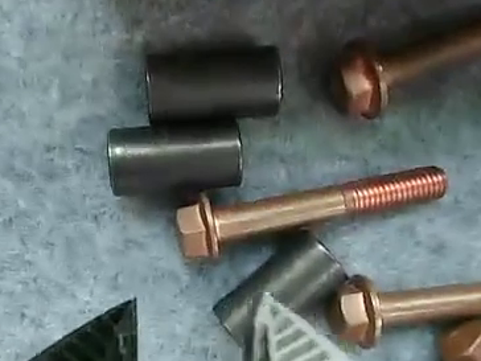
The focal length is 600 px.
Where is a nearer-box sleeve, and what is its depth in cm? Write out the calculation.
Pixel: (216, 85)
Opposite edges: (147, 86), (282, 77)
Size in pixels = sqrt((282 - 147)^2 + (86 - 77)^2) = 135 px
Real size ≈ 3.2 cm
Distance from the camera = focal length * real size / size in pixels = 600 * 3.2 / 135 = 14.2 cm
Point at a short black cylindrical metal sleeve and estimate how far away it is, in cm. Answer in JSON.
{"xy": [290, 282], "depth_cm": 15.1}
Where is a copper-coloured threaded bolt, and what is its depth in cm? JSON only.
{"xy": [464, 300], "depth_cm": 16.0}
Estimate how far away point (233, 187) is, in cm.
15.2
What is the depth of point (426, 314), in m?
0.159
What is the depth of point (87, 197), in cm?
16.0
